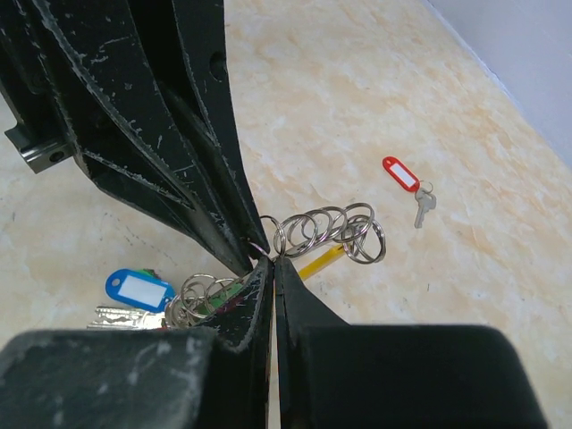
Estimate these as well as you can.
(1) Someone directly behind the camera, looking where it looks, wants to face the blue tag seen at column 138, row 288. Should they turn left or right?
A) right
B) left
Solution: B) left
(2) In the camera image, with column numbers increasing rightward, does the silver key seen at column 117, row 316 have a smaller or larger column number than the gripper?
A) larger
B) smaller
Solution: B) smaller
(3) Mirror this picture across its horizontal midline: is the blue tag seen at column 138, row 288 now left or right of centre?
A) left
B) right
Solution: A) left
